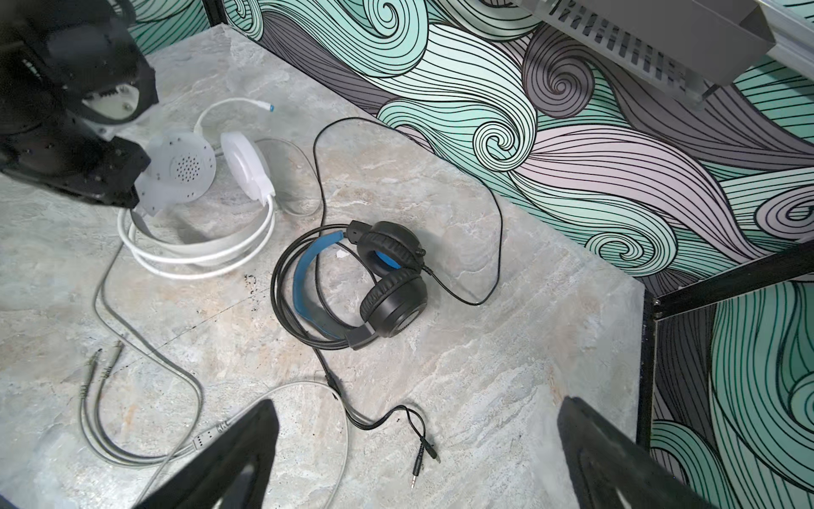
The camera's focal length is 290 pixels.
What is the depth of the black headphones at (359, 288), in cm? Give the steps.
True span ≈ 18.2 cm
Opposite edges: (357, 221), (362, 346)
Span in the image = √((362 − 357)² + (346 − 221)²) = 125 px
Depth = focal length × true span / span in the image = 290 × 18.2 / 125 = 42.2 cm
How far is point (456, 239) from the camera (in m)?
0.558
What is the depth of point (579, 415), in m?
0.090
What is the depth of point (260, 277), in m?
0.438
